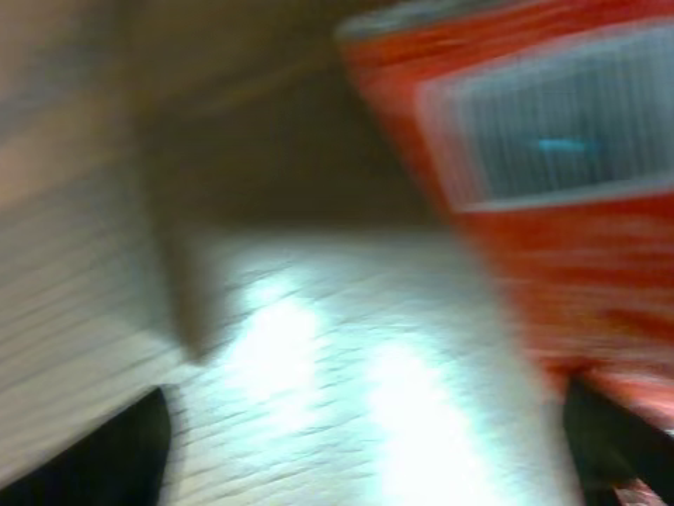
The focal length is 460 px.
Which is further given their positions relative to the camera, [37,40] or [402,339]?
[402,339]

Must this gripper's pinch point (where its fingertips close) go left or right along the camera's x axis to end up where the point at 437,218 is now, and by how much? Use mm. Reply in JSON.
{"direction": "right", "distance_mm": 18}

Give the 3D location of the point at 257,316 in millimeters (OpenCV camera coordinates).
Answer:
(-18, 15, 106)

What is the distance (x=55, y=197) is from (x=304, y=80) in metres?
0.056

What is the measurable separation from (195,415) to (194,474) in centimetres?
2.0

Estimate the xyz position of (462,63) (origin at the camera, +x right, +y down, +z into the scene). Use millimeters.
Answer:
(24, -36, 84)

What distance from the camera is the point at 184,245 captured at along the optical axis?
0.099 meters

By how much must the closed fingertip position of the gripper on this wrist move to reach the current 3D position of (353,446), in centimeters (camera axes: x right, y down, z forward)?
(0.1, 1.6, 2.5)

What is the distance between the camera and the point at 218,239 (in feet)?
0.323

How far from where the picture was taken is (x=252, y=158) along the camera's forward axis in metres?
0.092

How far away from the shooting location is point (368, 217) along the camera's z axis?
0.097 m

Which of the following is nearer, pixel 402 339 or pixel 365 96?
pixel 365 96

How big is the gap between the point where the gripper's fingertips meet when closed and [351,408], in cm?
2.1

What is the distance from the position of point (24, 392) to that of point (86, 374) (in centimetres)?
1.7

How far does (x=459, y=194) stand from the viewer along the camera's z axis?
0.309ft

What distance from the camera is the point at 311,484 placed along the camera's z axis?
0.410ft

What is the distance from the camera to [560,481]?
0.410ft

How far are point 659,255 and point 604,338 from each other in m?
0.023

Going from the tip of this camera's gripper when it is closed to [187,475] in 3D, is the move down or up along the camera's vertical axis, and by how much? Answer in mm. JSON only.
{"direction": "down", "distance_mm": 25}

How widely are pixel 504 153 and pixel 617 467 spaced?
59mm

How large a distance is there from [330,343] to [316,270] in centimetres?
1.9

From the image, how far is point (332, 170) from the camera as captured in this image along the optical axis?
0.093 m

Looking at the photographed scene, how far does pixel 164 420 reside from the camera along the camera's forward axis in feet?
0.288

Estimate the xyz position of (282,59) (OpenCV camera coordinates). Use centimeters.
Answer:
(-1.0, -3.6, 8.5)
